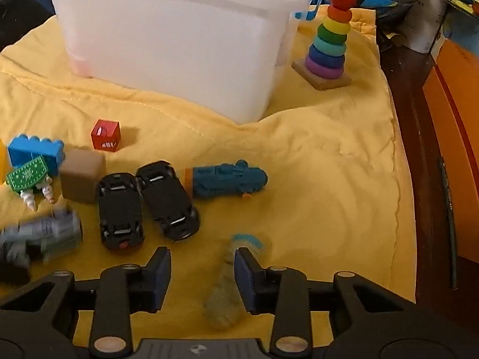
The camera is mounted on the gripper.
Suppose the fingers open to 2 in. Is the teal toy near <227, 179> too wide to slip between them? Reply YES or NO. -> NO
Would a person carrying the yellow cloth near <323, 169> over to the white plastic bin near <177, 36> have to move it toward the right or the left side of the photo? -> Left
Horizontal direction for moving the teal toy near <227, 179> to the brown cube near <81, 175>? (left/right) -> Left
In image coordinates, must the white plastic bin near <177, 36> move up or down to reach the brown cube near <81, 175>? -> Down
